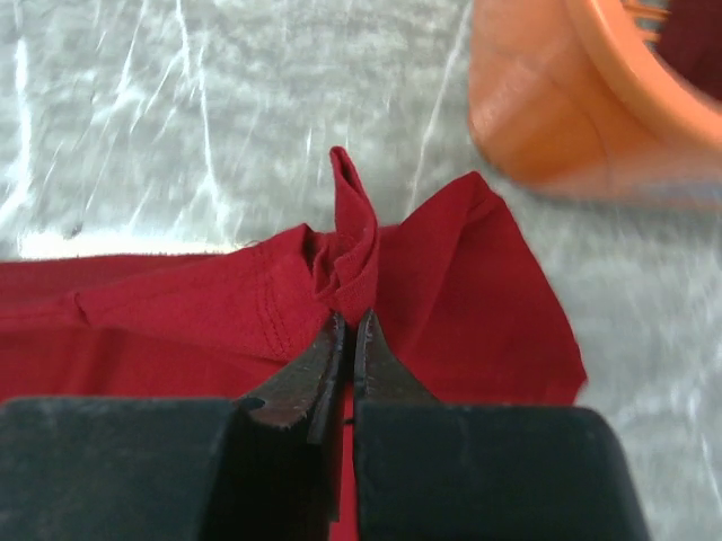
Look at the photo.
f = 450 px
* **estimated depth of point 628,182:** 21.6cm
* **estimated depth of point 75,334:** 25.7cm
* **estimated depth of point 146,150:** 27.7cm
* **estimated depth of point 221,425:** 3.3cm
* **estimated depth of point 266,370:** 25.2cm
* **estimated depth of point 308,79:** 29.0cm
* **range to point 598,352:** 30.6cm
